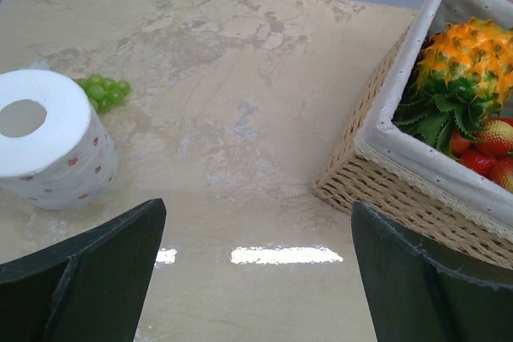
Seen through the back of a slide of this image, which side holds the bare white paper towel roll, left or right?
right
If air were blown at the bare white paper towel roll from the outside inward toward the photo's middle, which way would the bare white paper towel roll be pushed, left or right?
right
